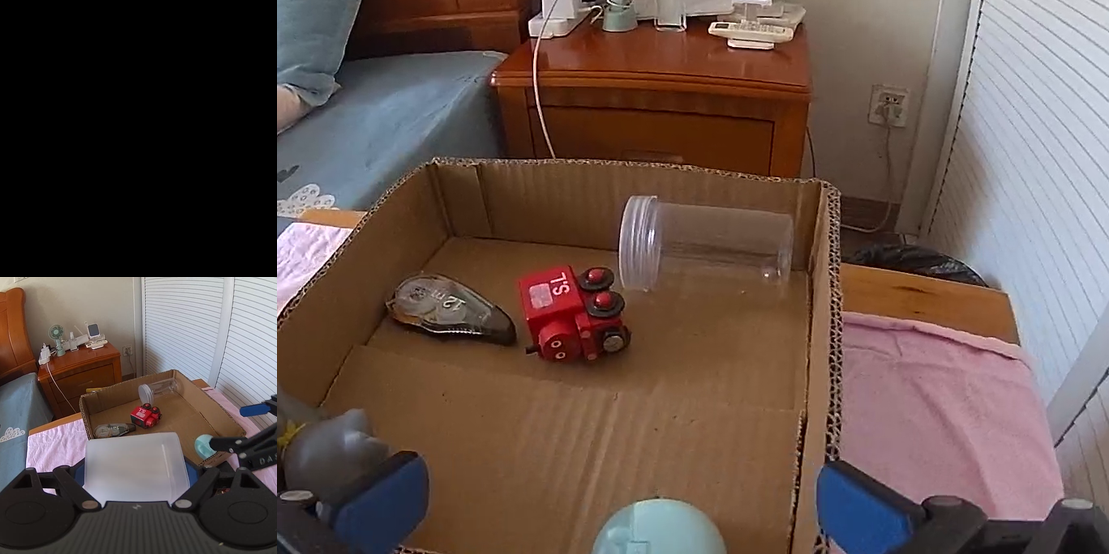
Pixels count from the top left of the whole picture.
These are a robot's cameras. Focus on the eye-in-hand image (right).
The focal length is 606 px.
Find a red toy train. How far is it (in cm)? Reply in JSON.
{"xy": [577, 318], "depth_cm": 29.3}
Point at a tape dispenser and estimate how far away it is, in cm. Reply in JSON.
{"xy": [449, 309], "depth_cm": 32.7}
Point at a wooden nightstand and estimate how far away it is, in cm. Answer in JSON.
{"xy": [654, 90], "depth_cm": 81.3}
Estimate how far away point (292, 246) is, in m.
0.434
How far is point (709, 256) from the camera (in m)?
0.329
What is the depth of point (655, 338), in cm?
31.6
